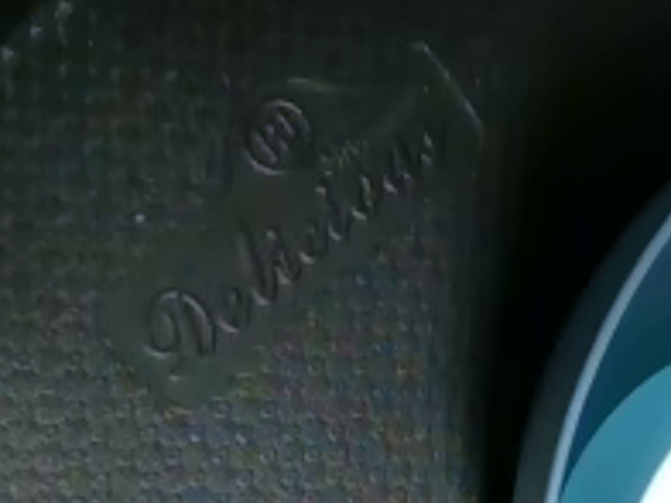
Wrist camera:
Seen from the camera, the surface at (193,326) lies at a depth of 21 centimetres.
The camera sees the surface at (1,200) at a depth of 20 centimetres.
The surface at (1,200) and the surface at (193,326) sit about 4 centimetres from each other.
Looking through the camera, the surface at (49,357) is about 21 centimetres away.
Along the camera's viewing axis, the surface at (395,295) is 22 centimetres out.
